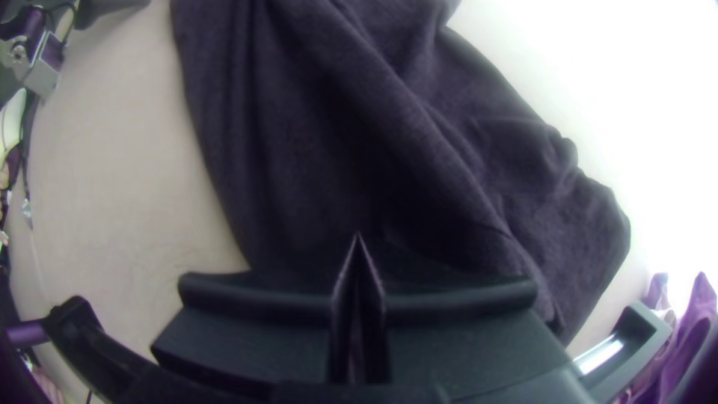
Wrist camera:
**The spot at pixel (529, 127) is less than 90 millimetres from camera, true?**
No

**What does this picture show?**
A wide-angle view past a dark gripper shows a dark, purplish-grey cloth lying in folds on a pale surface, with purple items at the edges and bright glare on the right.

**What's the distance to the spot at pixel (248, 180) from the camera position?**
130 millimetres

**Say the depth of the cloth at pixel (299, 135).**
132 millimetres

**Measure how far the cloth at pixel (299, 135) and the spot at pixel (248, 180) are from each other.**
37 millimetres

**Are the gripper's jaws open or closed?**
The jaws at the left and right edges look spread wide open.

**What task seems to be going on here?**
It looks like the gripper is being used to handle a dark cloth, perhaps to pick it up or fold it.

